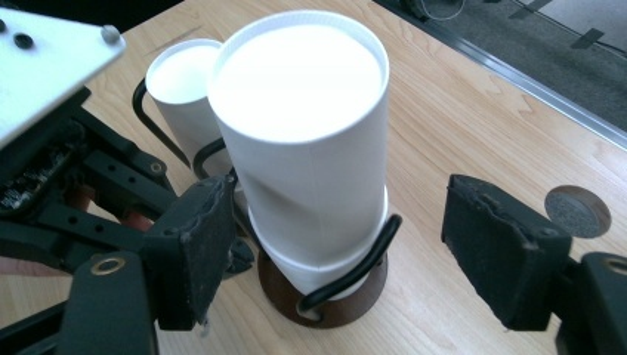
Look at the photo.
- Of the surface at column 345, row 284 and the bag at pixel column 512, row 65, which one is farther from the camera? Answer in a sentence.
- This photo doesn't show any bag.
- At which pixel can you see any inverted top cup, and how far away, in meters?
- column 306, row 141, 0.100 m
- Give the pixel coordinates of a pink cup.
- I can't find the pink cup in this picture.
